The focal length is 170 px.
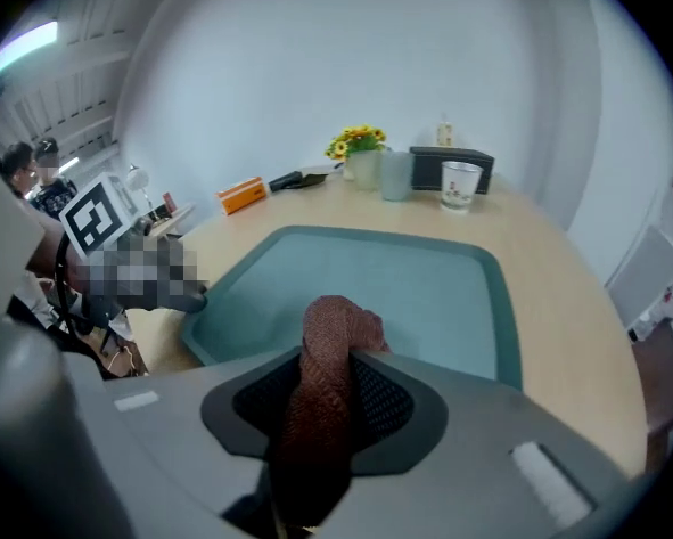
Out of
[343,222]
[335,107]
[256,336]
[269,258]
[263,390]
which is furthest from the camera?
[335,107]

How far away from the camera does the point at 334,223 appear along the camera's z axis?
0.314 meters

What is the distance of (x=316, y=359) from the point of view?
8.7 cm

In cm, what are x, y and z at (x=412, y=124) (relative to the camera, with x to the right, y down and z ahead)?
(34.9, -64.4, 59.3)

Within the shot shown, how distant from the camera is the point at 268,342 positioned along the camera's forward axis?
0.156 metres

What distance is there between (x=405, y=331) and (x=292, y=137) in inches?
43.44

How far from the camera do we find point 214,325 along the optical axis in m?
0.176

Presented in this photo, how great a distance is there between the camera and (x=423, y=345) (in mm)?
133

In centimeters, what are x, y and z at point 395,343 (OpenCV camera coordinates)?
(5.1, 6.4, 13.9)

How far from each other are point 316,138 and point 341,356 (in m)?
1.039

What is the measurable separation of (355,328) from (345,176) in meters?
0.551

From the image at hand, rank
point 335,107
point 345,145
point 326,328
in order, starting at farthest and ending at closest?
point 335,107 → point 345,145 → point 326,328

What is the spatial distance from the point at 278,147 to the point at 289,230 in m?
0.924

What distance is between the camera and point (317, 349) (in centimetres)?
9.2

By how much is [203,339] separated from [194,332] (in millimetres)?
23

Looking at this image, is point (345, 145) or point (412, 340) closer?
point (412, 340)

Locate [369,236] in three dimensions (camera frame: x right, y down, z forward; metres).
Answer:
(0.051, -0.051, 0.260)

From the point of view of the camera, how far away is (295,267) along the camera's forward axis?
0.236 metres

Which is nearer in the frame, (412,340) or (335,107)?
(412,340)

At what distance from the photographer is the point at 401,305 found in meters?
0.166

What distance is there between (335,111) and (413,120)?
37.9 cm

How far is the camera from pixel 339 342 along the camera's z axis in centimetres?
9.8
